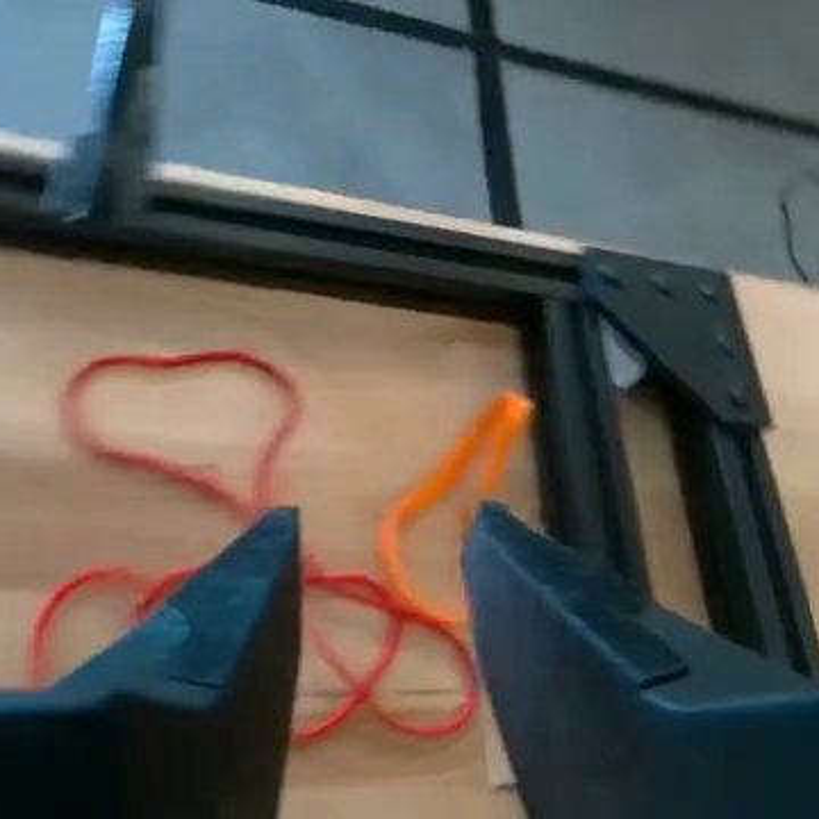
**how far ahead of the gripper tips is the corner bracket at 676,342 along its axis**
about 14.1cm

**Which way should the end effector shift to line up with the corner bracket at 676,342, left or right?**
right

